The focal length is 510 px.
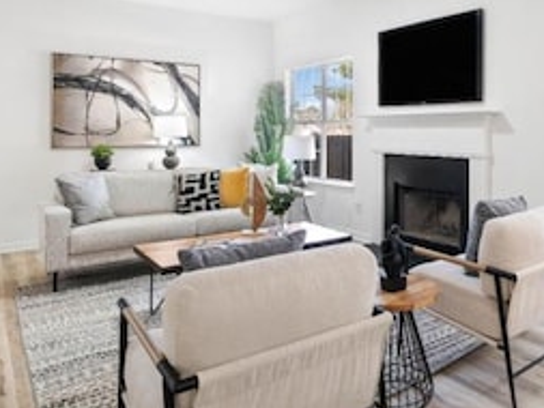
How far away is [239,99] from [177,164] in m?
1.27

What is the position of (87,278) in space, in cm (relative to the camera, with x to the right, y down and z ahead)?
(-140, 55, 493)

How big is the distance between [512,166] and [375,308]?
2441 millimetres

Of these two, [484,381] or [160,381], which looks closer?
[160,381]

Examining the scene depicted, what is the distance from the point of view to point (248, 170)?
17.8 feet

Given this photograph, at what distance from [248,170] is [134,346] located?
140 inches

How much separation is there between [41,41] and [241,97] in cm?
219

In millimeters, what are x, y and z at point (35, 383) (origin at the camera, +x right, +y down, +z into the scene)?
(-1034, 808, 2976)

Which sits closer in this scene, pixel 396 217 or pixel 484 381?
pixel 484 381

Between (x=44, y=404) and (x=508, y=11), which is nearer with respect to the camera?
(x=44, y=404)

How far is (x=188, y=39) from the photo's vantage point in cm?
651

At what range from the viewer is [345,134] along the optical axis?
5745 mm

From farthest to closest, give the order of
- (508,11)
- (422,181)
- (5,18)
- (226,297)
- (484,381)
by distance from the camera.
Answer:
(5,18) → (422,181) → (508,11) → (484,381) → (226,297)

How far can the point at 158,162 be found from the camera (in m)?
6.45

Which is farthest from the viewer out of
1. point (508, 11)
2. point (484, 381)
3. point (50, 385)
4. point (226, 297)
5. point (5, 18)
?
point (5, 18)

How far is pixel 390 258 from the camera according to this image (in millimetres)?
2274

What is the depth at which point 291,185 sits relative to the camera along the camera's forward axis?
6250mm

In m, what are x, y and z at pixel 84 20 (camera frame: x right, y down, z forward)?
(-1.91, -2.04, 6.04)

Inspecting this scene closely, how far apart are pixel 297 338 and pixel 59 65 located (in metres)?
5.24

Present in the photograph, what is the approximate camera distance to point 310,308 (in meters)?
1.59

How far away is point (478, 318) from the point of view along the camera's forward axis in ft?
7.48

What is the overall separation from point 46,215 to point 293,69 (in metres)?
3.31

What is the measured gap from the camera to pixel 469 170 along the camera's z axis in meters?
4.00
